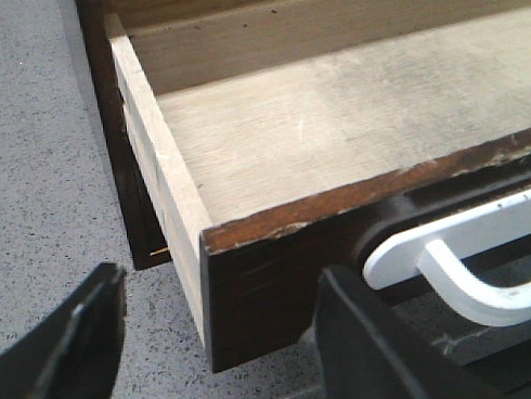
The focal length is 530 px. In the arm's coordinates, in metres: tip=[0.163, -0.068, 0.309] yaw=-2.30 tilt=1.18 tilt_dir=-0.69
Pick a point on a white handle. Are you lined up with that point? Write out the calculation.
White handle: pixel (458, 280)
Going straight down, the gripper lands: below the image
Offset right in the image ≈ 0.075 m
Offset up in the image ≈ 0.036 m
Image right, in the arm's axes = (cos(yaw), sin(yaw)) = (cos(-2.30), sin(-2.30)) = (-0.666, -0.746)
Image up, in the arm's axes = (-sin(yaw), cos(yaw)) = (0.746, -0.666)
Move = offset right × image right + offset up × image up = 0.075 × (-0.666, -0.746) + 0.036 × (0.746, -0.666) = (-0.023, -0.080) m
New position = tip + move = (0.163, -0.068) + (-0.023, -0.080) = (0.140, -0.148) m
Length of the move = √((-0.023)² + (-0.080)²) = 0.083 m
Lined up (within 0.02 m)? 0.083 ≥ 0.02, so no
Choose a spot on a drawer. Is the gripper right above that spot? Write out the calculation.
Drawer: pixel (329, 116)
Going straight down, the gripper lands: below the image
Offset right in the image ≈ 0.058 m
Offset up in the image ≈ 0.175 m
Image right, in the arm's axes = (cos(yaw), sin(yaw)) = (cos(-2.30), sin(-2.30)) = (-0.666, -0.746)
Image up, in the arm's axes = (-sin(yaw), cos(yaw)) = (0.746, -0.666)
Move = offset right × image right + offset up × image up = 0.058 × (-0.666, -0.746) + 0.175 × (0.746, -0.666) = (0.092, -0.160) m
New position = tip + move = (0.163, -0.068) + (0.092, -0.160) = (0.255, -0.228) m
Length of the move = √(0.092² + (-0.160)²) = 0.185 m
Lined up (within 0.02 m)? 0.185 ≥ 0.02, so no
